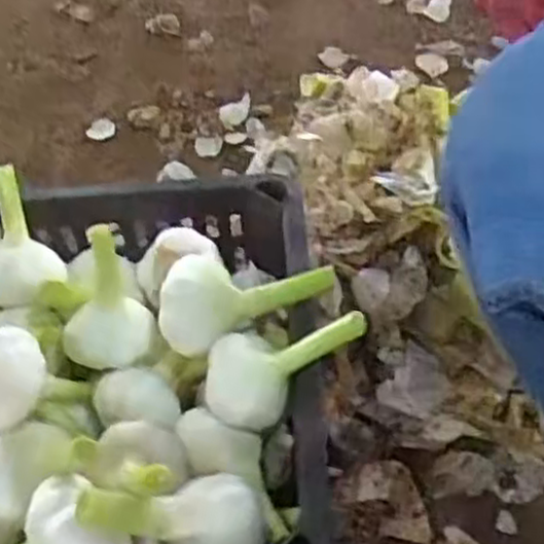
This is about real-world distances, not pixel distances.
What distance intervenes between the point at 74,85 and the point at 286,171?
0.444 meters

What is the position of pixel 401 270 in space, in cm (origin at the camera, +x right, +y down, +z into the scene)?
(10.4, -0.1, 62.5)

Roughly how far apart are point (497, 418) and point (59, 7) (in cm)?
81.6

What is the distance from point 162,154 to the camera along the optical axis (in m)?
0.930

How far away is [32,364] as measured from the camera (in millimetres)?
421

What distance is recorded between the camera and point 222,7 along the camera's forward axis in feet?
3.596

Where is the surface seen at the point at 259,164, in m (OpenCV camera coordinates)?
(-0.011, -0.094, 0.678)

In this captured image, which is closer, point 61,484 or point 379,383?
point 61,484

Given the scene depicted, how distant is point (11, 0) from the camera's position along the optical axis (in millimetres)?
1129

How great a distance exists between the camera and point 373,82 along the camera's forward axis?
75.9 centimetres

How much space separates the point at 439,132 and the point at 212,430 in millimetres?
339

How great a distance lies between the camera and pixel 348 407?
2.130 feet

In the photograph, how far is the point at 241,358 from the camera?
45.0cm

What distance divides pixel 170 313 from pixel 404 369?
0.813 ft

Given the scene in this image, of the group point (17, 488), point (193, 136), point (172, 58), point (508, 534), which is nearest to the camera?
point (17, 488)

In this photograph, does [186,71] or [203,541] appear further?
[186,71]

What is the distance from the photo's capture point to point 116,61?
3.370 ft

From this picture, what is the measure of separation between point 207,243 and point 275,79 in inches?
22.63

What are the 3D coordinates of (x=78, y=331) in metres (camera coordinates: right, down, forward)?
(-0.118, 0.036, 0.476)

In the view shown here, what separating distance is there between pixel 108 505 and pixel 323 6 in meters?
0.897

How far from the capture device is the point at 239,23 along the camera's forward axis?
1.114 metres

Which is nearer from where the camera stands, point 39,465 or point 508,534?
point 39,465

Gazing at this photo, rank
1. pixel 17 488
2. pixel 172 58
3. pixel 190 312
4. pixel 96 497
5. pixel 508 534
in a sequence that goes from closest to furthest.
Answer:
pixel 96 497
pixel 17 488
pixel 190 312
pixel 508 534
pixel 172 58
